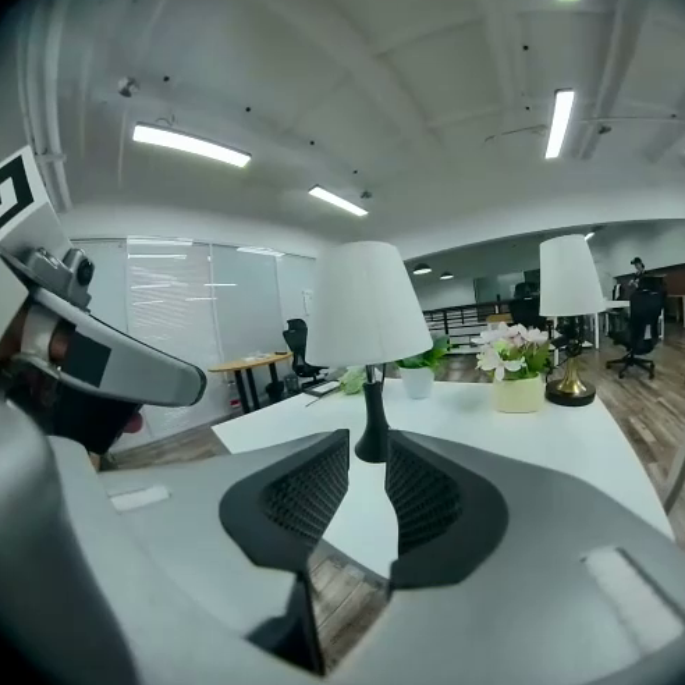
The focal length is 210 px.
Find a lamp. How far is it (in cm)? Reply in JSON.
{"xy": [366, 319], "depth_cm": 26.4}
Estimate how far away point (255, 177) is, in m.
2.645
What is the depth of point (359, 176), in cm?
329.5
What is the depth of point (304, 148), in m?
2.392
